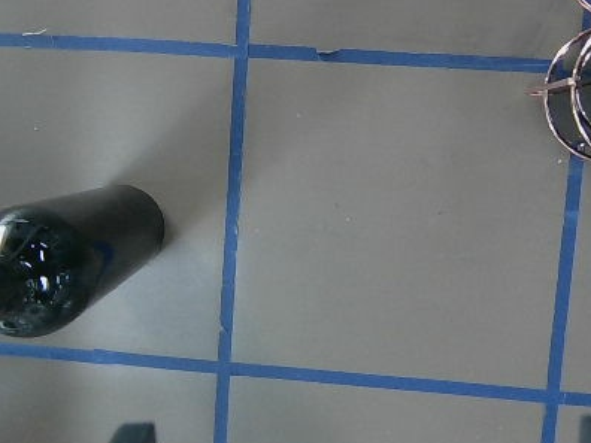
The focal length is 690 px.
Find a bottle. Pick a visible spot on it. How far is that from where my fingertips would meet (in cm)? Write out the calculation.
Where the fingertips would meet: at (364, 433), depth: about 16.0 cm
Bottle: at (38, 261), depth: about 35.1 cm
Forward = object depth - fingertip depth = 35.1 - 16.0 = 19.1 cm
Right of the fingertips: about -15.3 cm
Down from the fingertips: about -1.6 cm
Straight-line distance = sqrt(forward^2 + right^2 + down^2) = sqrt(19.1^2 + (-15.3)^2 + (-1.6)^2) = 24.5 cm
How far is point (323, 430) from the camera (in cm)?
52.5
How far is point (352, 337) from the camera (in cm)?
51.6
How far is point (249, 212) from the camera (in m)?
0.513
